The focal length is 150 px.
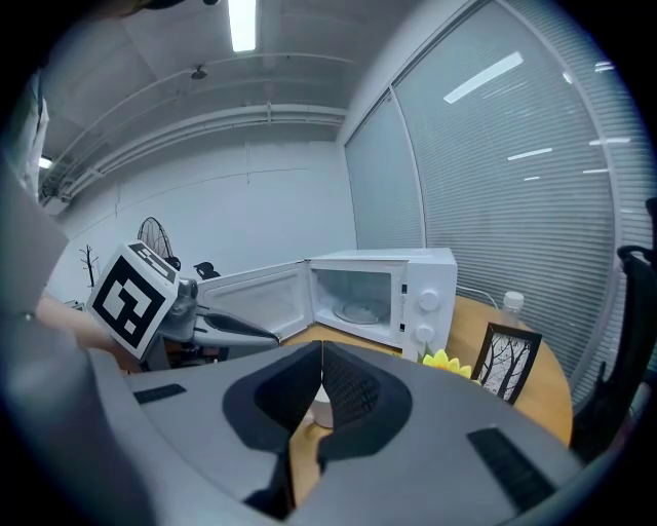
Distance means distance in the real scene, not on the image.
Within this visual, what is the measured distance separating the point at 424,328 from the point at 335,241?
6.266 feet

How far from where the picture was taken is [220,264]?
179.7cm

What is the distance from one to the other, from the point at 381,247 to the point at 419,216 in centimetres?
56.5

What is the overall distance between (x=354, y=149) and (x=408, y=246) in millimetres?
1410

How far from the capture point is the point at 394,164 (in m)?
1.15

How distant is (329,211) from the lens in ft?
6.85

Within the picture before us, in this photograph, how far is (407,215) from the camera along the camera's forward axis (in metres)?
1.15

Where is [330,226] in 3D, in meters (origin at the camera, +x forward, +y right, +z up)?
(2.103, 0.039, 0.499)

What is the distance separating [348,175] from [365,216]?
2.319 ft

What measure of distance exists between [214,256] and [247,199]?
86.8cm

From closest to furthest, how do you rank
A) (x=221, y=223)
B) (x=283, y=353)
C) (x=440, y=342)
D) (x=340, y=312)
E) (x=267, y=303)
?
1. (x=283, y=353)
2. (x=440, y=342)
3. (x=267, y=303)
4. (x=340, y=312)
5. (x=221, y=223)

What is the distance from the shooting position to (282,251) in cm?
198.2

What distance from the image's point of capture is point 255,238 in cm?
189.1

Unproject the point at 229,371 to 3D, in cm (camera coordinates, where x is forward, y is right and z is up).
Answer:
(5.9, -4.8, -5.3)

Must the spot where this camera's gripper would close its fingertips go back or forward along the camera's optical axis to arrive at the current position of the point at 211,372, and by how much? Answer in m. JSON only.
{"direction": "back", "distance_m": 0.052}

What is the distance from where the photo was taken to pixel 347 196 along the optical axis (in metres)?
2.02

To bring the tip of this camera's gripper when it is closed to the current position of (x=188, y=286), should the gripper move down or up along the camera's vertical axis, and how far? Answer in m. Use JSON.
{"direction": "up", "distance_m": 0.027}

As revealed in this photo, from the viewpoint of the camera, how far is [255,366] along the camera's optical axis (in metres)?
0.07

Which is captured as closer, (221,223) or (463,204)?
(463,204)

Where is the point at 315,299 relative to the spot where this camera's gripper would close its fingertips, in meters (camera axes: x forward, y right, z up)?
(0.450, -0.035, -0.082)

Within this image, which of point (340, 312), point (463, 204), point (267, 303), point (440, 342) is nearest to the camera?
point (440, 342)

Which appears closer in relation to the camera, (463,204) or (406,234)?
(463,204)

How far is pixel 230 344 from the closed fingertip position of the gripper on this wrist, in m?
0.09

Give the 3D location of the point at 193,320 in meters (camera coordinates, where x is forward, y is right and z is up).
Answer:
(0.120, -0.132, -0.057)

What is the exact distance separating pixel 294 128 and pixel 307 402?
9.341 ft

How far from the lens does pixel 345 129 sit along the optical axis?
5.684 feet
